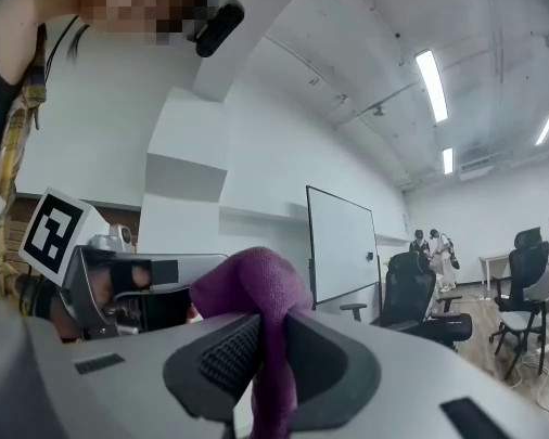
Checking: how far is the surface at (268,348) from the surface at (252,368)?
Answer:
Roughly 1.6 cm
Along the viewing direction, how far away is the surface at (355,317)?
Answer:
Roughly 116.9 cm
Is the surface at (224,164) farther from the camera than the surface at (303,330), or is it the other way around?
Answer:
The surface at (224,164)
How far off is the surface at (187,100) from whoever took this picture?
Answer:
Roughly 79.2 cm
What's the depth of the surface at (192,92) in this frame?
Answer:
Roughly 82.5 cm
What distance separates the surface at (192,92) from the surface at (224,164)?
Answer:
Roughly 55.8 cm
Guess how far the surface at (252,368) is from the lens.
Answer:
Roughly 8.0 cm
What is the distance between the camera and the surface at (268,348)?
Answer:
Roughly 8.9 cm
